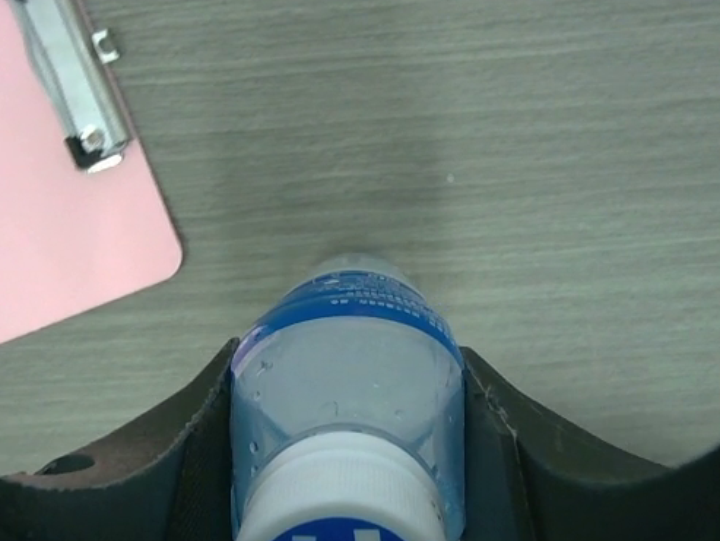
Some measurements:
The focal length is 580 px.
Input: 30 centimetres — is the point at (408, 361) closer than that to the camera? True or false?
Output: True
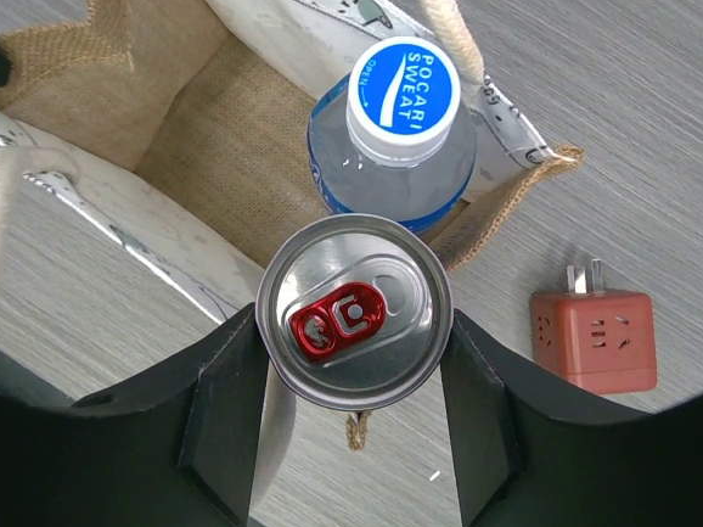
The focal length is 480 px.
Input: 20 centimetres — is the point at (536, 269) closer than that to the camera? True or false?
Output: False
